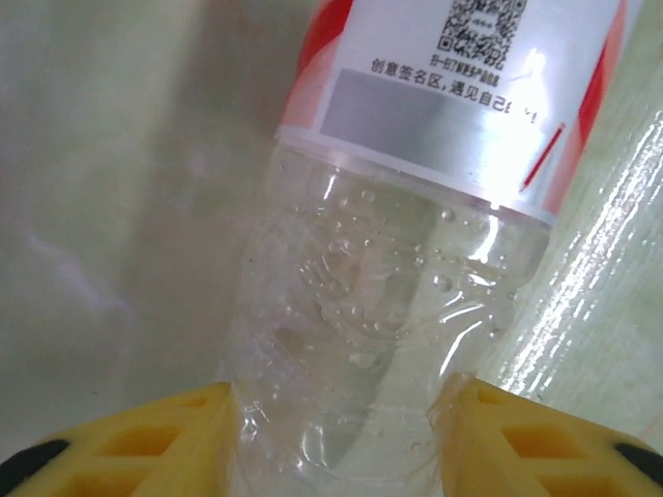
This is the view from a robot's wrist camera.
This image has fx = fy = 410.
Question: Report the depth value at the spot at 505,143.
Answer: about 7.0 cm

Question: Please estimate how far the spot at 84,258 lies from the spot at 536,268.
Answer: about 14.8 cm

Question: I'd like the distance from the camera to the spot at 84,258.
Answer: about 13.2 cm

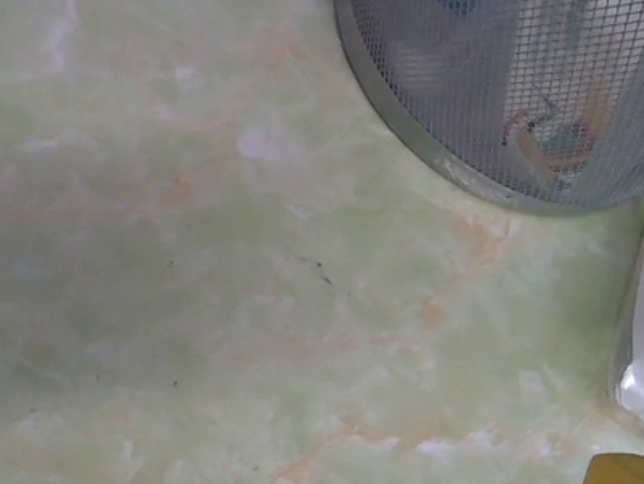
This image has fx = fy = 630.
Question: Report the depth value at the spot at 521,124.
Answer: about 27.9 cm

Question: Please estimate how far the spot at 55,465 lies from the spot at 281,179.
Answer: about 14.8 cm

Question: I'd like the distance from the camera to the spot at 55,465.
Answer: about 20.7 cm

